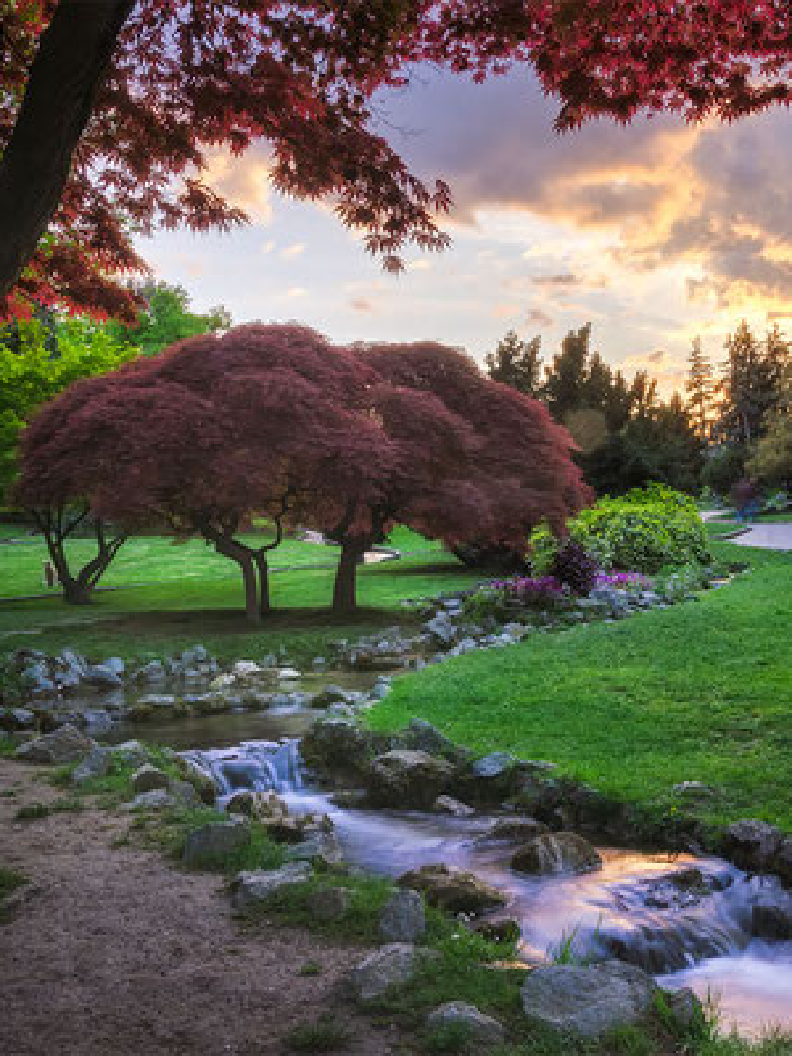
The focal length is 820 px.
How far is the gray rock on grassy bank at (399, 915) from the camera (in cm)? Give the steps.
Endpoints: (402, 888), (402, 943)
Real span ≈ 21.9 cm
Span in pixels = 943 − 888 = 55 px
Distance = focal length × real span ÷ span in pixels = 820 × 21.9 ÷ 55 = 326.5 cm
